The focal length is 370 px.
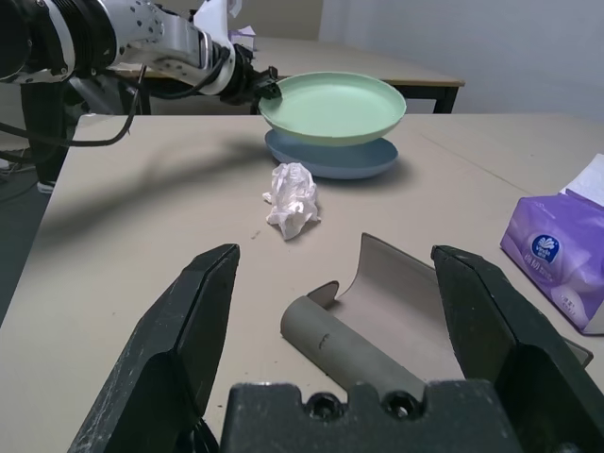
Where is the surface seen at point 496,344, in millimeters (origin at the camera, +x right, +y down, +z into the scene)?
(46, 27, 84)

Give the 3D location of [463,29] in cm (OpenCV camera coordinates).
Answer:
(79.4, -93.4, 175.2)

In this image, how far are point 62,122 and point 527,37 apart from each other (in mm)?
1949

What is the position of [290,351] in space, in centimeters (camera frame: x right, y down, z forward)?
(-0.4, 8.1, 24.1)

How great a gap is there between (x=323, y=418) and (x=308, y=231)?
1.025 feet

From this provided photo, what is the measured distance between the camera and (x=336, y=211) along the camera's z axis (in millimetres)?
412

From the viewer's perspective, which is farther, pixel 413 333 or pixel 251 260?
pixel 251 260

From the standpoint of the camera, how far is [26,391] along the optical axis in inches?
7.73

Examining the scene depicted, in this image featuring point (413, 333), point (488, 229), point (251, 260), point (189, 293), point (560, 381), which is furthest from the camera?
point (488, 229)

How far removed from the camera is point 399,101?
0.490 metres

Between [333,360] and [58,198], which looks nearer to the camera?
[333,360]

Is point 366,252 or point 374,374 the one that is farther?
point 366,252

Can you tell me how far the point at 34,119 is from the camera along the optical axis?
1.444 metres

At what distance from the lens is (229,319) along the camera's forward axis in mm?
258

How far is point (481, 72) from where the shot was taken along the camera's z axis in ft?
5.666

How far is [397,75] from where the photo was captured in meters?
1.306

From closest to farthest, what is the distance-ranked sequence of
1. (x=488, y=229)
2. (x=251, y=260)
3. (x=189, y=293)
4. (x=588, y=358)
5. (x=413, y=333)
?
1. (x=189, y=293)
2. (x=588, y=358)
3. (x=413, y=333)
4. (x=251, y=260)
5. (x=488, y=229)

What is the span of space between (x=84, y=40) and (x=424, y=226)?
1.191ft

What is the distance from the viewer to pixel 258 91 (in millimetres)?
483

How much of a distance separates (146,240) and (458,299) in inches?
11.12

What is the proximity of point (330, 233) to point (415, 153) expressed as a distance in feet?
1.056

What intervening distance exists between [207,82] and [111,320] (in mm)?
288

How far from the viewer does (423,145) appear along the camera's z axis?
65.2cm
